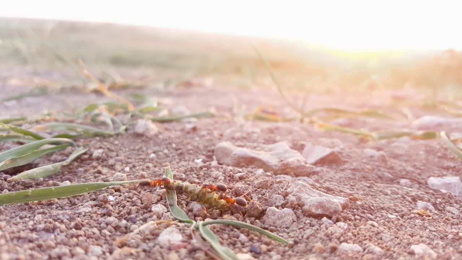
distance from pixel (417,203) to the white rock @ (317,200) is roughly 3.2 cm
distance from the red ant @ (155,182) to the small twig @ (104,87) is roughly 10.1 cm
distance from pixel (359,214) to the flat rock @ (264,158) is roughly 3.8 cm
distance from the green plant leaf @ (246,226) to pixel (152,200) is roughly 2.8 cm
